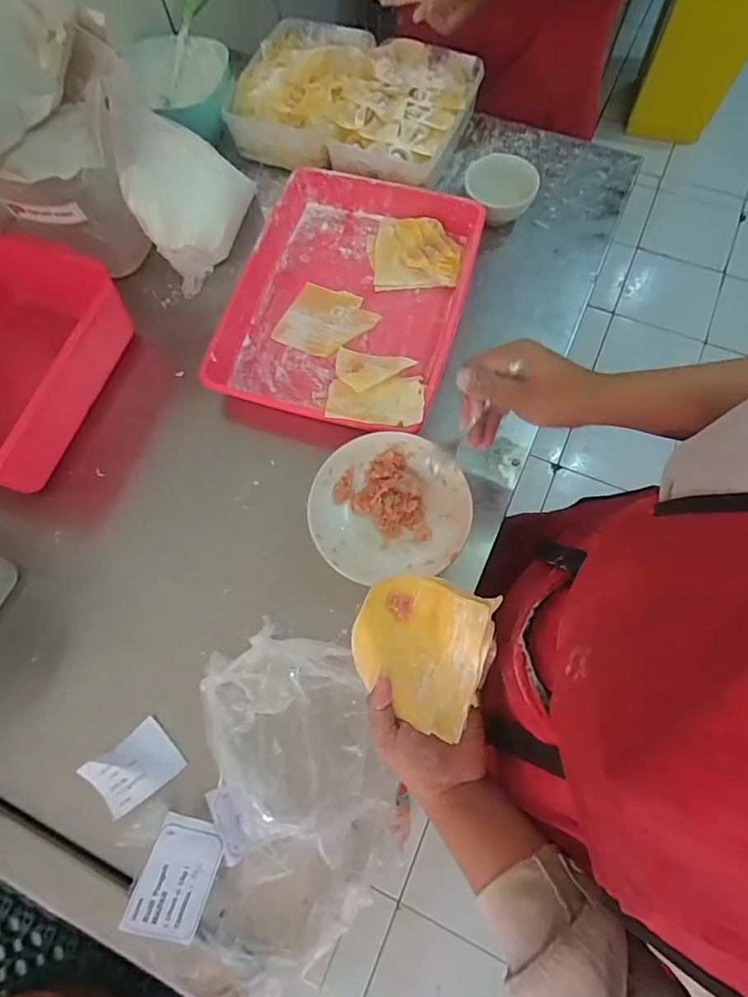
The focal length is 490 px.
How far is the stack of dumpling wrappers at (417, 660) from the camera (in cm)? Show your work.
Edges: (441, 579), (399, 719)
Physical size ≈ 12.7 cm
Size in pixels = √((441 − 399)² + (719 − 579)²) = 146 px
Depth = focal length × physical size ÷ size in pixels = 490 × 12.7 ÷ 146 = 42.6 cm
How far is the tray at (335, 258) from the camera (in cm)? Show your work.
Edges: (378, 180), (310, 419)
Physical size ≈ 32.2 cm
Size in pixels = √((378 − 310)² + (419 − 180)²) = 248 px
Depth = focal length × physical size ÷ size in pixels = 490 × 32.2 ÷ 248 = 63.6 cm
